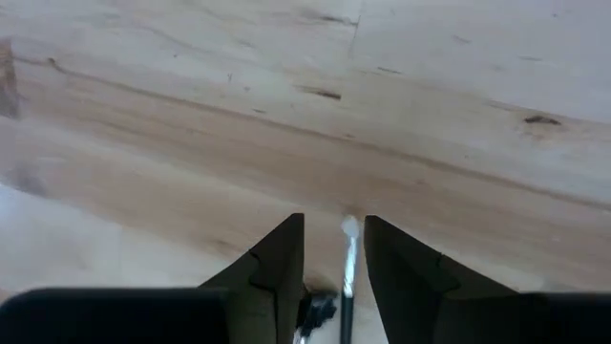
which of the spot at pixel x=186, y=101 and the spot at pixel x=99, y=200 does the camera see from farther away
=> I'd go with the spot at pixel x=99, y=200.
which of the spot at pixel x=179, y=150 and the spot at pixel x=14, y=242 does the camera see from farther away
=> I'd go with the spot at pixel x=14, y=242.
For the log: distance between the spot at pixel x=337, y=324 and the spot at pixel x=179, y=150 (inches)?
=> The distance is about 4.6 inches.
